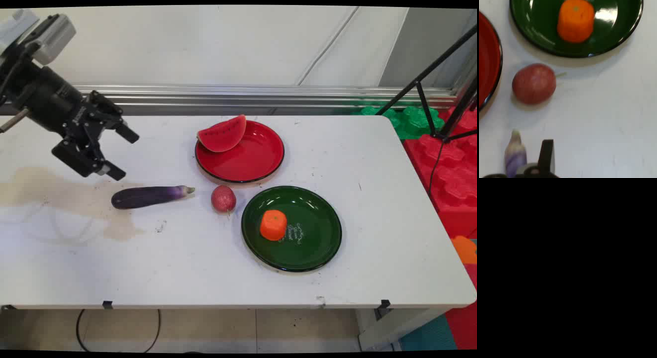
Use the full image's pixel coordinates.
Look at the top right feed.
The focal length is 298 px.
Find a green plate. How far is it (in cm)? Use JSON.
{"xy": [534, 12], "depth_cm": 52.9}
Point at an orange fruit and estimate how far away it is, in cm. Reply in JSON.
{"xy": [576, 20], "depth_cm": 47.5}
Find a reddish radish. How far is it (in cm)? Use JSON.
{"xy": [534, 83], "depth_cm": 42.6}
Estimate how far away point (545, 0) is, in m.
0.539
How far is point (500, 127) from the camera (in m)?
0.455
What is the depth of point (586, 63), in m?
0.496
